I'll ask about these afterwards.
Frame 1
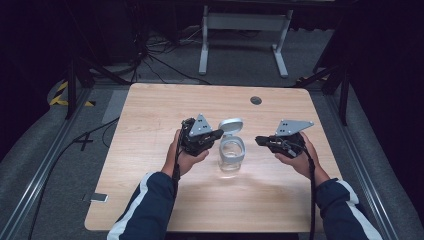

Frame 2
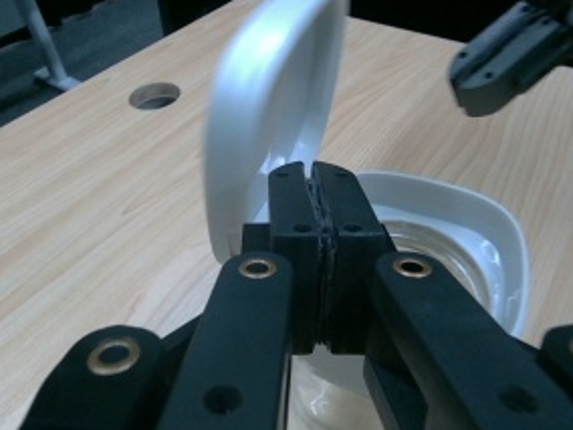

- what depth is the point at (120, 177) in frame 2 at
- About 34.0 cm.
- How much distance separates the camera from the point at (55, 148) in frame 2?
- About 36.7 cm.
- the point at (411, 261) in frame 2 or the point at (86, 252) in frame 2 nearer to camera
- The point at (411, 261) in frame 2.
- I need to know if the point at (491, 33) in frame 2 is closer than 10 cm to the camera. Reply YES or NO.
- NO.
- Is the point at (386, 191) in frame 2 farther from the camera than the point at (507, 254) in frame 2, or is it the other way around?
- The point at (386, 191) in frame 2.
